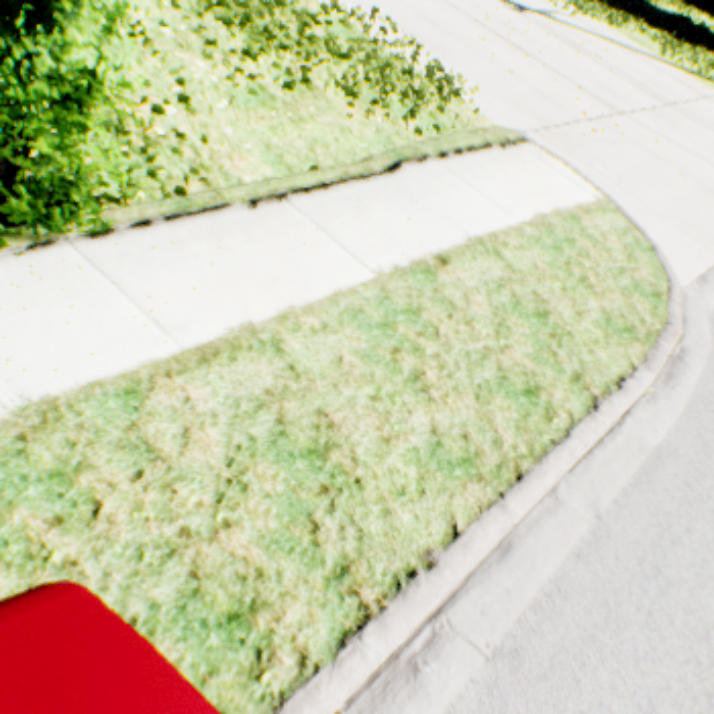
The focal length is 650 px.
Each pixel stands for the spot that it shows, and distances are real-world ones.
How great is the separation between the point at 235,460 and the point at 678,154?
32.4 ft

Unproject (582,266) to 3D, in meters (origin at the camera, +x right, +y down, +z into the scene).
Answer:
(2.29, -0.90, 6.39)

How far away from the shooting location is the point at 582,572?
12.2 ft

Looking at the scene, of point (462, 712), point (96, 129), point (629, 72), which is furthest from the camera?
point (629, 72)

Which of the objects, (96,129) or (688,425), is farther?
(688,425)

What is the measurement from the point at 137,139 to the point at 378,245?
2195mm

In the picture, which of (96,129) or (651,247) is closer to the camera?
(96,129)

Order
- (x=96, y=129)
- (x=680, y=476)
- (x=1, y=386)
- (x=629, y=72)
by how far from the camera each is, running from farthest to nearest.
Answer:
1. (x=629, y=72)
2. (x=680, y=476)
3. (x=96, y=129)
4. (x=1, y=386)

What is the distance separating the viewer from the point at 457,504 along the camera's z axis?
12.2 ft

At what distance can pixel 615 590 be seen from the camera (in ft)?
12.1

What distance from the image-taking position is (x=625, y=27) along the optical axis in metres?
17.4

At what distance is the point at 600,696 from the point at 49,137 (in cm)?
434

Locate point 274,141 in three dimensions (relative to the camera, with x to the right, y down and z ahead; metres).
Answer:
(-0.74, -2.04, 6.61)

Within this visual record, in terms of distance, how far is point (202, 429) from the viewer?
3683 mm

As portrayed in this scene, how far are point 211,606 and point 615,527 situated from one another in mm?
2600

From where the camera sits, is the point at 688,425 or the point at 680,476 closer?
the point at 680,476

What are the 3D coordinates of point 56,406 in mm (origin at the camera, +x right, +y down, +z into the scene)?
(-1497, 272, 3560)

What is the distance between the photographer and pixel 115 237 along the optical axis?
4.71m

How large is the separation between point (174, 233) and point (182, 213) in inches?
11.1

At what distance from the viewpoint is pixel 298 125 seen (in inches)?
277

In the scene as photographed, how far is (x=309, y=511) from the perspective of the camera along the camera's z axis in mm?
3454

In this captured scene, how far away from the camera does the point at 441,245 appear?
5887mm

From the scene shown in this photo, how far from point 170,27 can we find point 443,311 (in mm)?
5016
